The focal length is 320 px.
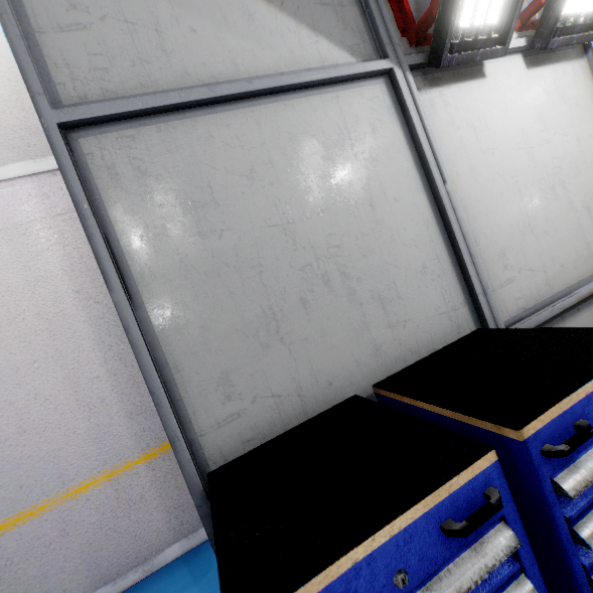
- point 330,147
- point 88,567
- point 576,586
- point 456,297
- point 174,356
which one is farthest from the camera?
point 88,567

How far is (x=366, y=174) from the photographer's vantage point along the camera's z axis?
1950 millimetres

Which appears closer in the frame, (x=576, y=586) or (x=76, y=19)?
(x=576, y=586)

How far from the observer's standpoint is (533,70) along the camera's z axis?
2.51 m

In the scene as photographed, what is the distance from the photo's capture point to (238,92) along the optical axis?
169 centimetres

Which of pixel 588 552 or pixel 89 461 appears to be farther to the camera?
pixel 89 461

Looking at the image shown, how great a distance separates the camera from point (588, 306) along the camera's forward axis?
2451 mm

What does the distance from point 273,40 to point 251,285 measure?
1405 mm

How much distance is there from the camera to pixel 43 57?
1.46m

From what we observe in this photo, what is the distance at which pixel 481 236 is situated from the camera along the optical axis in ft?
7.18

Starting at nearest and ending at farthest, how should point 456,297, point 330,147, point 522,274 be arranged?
point 330,147 < point 456,297 < point 522,274

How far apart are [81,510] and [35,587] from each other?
2.19 feet

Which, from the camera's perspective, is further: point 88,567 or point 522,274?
point 88,567

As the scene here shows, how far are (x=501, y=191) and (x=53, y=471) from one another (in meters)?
4.37

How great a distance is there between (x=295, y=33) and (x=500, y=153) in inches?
62.9

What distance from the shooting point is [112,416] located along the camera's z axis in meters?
3.07

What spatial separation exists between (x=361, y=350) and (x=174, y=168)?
54.1 inches

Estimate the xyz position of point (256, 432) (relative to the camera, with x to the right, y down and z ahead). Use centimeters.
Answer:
(-20, 68, 159)

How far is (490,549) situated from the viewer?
85 centimetres

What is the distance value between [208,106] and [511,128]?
2.14 metres

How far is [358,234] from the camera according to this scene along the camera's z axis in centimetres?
189

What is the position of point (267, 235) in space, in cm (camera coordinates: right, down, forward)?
(-16, -33, 171)

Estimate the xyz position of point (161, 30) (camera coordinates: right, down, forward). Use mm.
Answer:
(-689, -1353, 1645)
